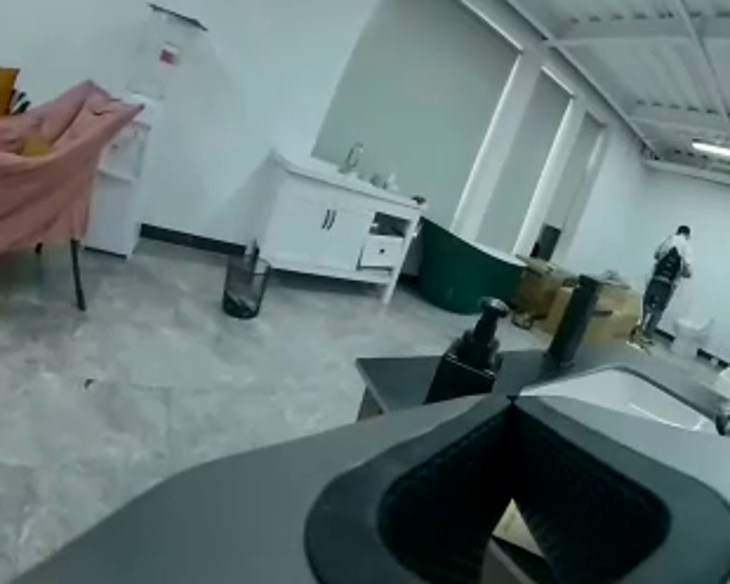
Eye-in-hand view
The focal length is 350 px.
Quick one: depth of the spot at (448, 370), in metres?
0.42 m from the camera.

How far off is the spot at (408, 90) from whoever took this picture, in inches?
Roughly 103 in from the viewpoint.

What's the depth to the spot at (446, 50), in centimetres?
Around 253 cm.

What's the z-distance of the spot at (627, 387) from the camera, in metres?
Approximately 0.67 m.

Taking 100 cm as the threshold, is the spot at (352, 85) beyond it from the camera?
Yes

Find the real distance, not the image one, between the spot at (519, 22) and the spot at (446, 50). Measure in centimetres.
Around 90 cm, point to point.

